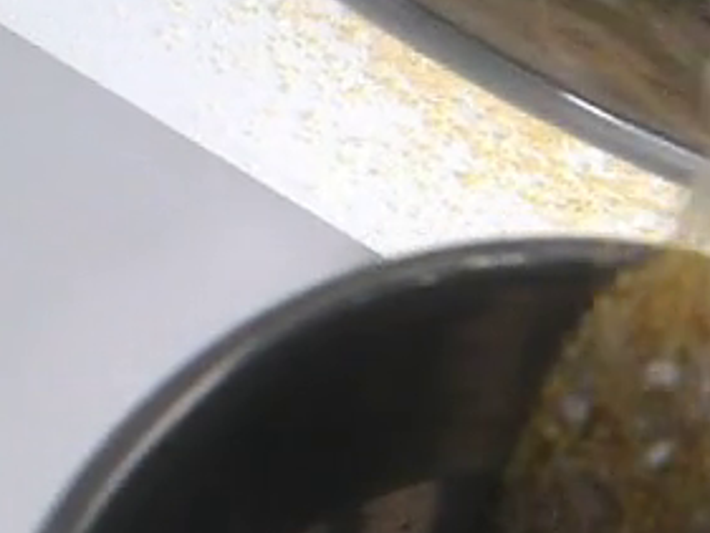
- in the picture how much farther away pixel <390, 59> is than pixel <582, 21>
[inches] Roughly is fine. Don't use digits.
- six inches
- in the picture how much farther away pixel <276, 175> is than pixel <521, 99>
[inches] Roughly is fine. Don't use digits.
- thirteen inches
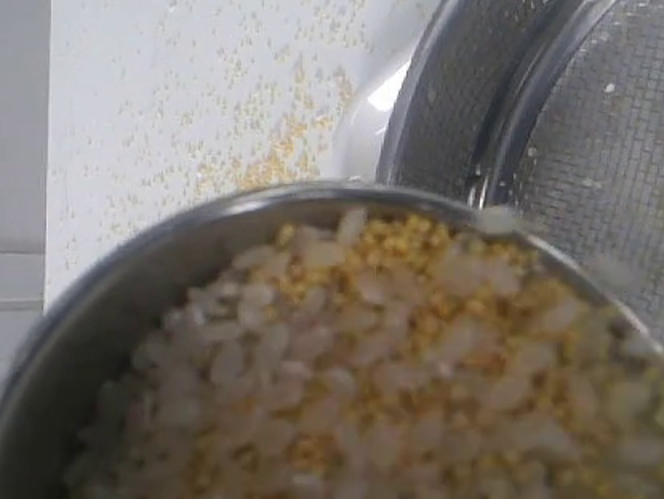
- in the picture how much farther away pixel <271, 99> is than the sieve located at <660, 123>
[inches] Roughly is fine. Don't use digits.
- five inches
